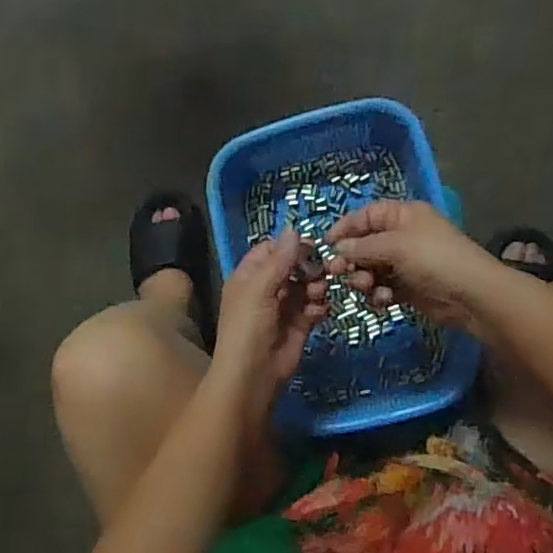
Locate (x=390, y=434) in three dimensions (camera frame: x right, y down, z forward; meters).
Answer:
(0.115, 0.158, 0.573)

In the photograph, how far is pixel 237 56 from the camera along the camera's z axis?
97.8 centimetres

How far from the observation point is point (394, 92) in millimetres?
948

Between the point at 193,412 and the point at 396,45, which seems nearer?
the point at 193,412

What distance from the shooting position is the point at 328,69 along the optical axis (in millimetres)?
972

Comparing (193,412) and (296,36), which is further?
(296,36)

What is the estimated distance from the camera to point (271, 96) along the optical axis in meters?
0.987

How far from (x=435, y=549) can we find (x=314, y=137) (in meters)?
0.427

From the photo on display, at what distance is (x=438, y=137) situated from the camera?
0.923 metres

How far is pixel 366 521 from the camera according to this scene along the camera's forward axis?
15.74 inches

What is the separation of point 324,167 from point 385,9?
17.98 inches

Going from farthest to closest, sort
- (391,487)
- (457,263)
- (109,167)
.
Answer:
(109,167)
(391,487)
(457,263)

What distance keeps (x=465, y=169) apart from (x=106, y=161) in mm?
601

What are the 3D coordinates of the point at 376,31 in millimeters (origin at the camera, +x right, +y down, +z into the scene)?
(156, -378, 945)

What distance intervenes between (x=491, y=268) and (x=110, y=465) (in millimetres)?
318

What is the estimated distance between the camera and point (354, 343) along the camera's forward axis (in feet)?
1.936

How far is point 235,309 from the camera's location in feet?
1.423

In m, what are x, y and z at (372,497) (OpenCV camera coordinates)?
(0.076, 0.176, 0.450)

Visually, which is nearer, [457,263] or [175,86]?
[457,263]

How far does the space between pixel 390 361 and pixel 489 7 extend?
584 mm

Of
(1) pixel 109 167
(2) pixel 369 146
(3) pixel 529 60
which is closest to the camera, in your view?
(2) pixel 369 146

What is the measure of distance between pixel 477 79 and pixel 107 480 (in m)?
0.766

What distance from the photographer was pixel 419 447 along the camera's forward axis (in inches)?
21.92
